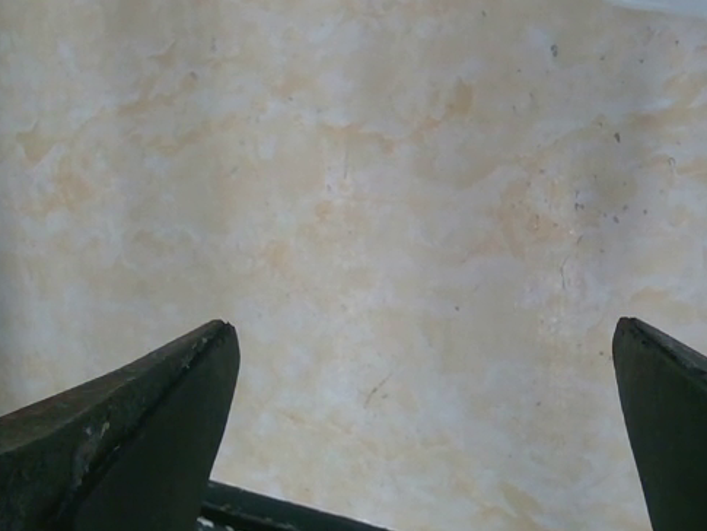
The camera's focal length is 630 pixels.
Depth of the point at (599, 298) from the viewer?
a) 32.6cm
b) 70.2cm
a)

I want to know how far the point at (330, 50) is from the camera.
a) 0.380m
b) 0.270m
a)

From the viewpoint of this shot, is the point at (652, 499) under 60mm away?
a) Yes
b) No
b)

